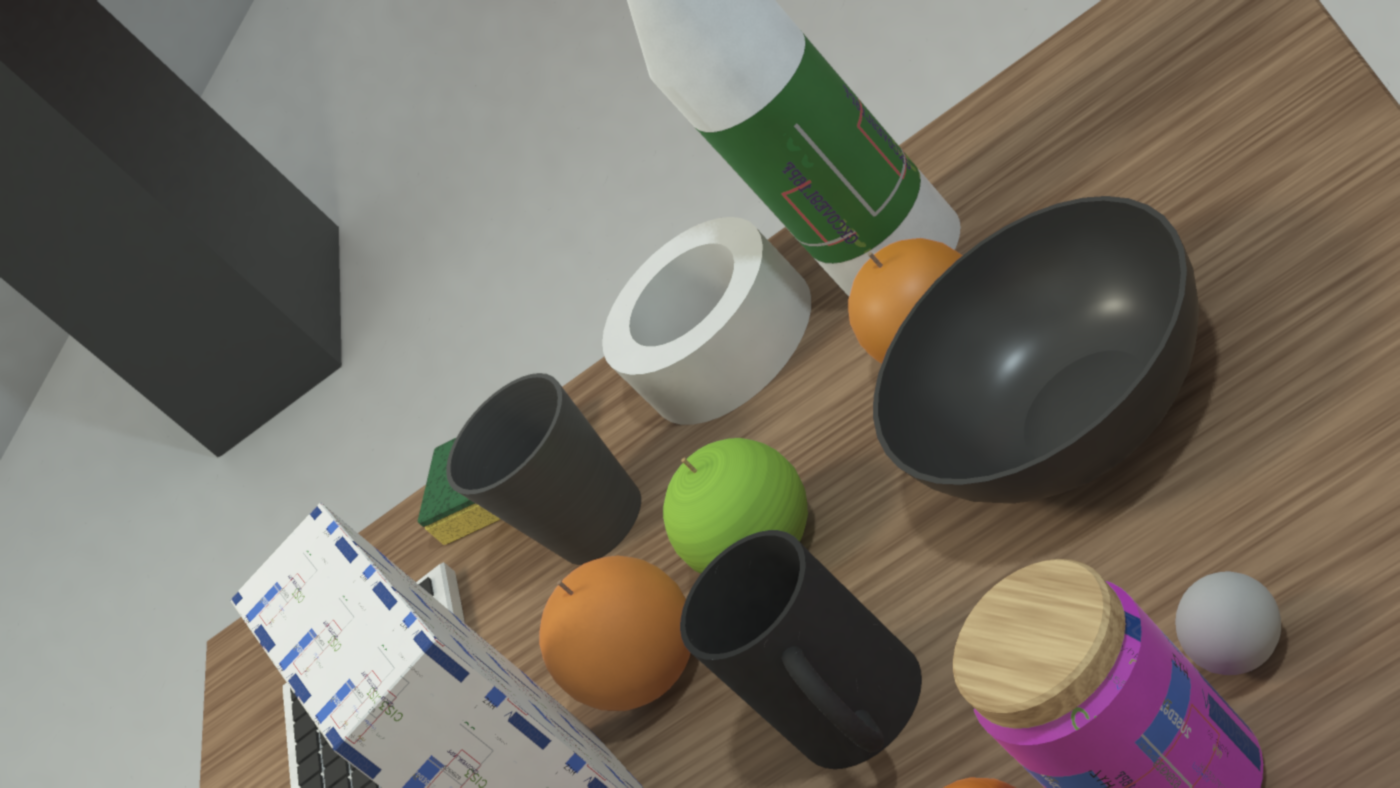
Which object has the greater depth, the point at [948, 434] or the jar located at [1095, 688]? the point at [948, 434]
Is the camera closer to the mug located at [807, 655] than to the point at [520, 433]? yes
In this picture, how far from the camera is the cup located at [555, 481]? 1.30 m
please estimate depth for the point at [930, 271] 1.22 m
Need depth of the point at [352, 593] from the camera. 1.07 m
